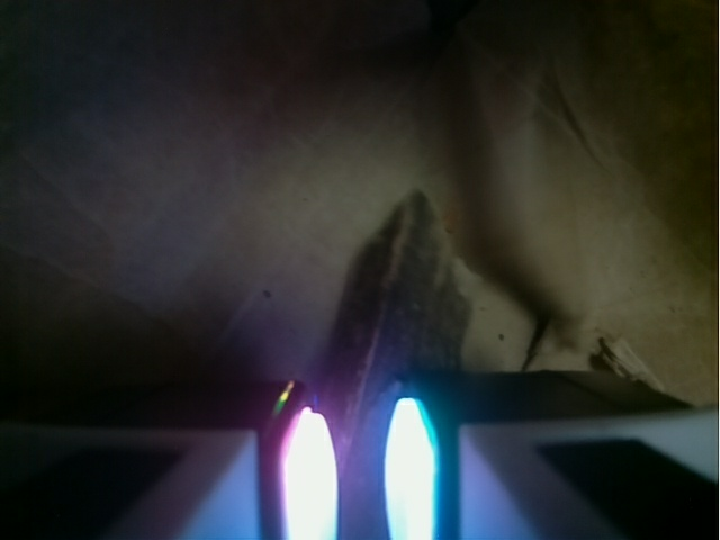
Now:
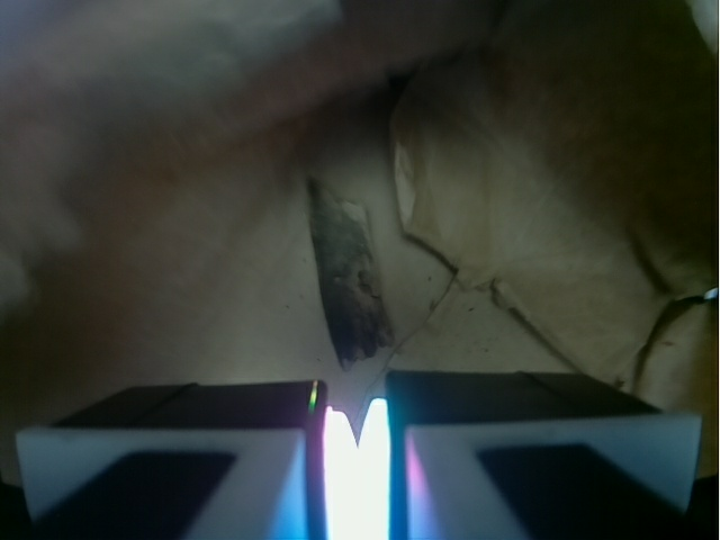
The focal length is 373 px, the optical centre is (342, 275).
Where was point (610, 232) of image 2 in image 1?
[703, 259]
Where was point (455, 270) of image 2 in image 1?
[543, 322]
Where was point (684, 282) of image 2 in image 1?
out of view
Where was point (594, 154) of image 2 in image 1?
[694, 153]
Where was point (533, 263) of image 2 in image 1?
[634, 307]
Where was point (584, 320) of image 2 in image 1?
[701, 383]
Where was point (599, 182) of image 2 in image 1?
[694, 192]
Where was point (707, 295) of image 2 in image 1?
out of view
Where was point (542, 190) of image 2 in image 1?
[632, 201]
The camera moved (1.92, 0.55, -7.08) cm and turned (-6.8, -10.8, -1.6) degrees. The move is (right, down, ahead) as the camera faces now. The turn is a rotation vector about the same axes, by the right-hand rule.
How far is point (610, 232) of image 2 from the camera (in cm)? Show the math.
In image 1: (703, 259)
Lens distortion: too large to triangulate
Estimated depth ≈ 15.5 cm
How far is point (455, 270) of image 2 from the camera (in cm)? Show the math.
In image 1: (543, 322)
Lens distortion: small
Corrected for the turn = (543, 322) rotated by (6.8, 10.8, 1.6) degrees = (642, 288)
Disparity in x = 642 - 455 = 187 px
Pixels from centre = 642 - 342 = 300 px
Depth = (focal length * move right - pixels from centre * move ahead) / disparity = (373 * 1.92 - 300 * (-7.08)) / 187 = (716.16 - (-2124)) / 187 = 2840.16 / 187 = 15.2 cm
